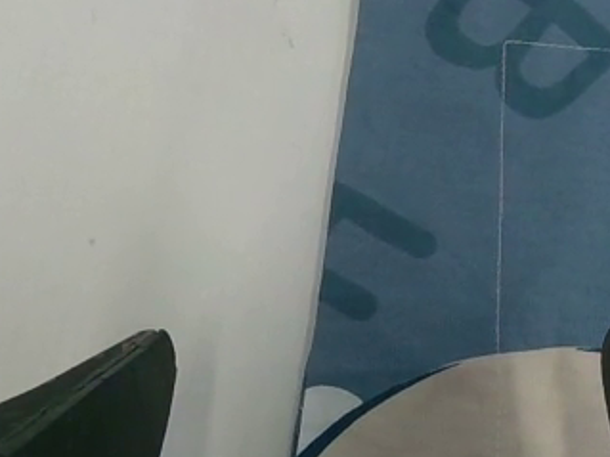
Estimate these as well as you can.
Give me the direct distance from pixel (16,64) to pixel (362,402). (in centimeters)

15.8 centimeters

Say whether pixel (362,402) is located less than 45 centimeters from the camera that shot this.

yes

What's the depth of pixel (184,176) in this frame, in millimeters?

224 millimeters

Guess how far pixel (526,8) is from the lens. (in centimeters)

23.6 centimeters

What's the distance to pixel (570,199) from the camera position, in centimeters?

20.5 centimeters

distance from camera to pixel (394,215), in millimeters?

209 millimeters

